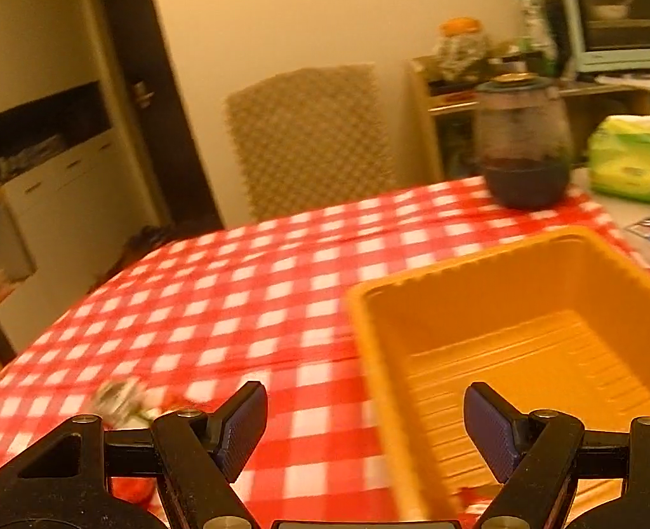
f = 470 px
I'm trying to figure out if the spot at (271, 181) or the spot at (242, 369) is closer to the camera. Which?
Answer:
spot at (242, 369)
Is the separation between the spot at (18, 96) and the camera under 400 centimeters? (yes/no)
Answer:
yes
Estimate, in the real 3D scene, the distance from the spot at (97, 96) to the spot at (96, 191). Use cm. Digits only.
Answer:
72
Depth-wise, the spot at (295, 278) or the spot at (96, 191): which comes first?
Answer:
spot at (295, 278)
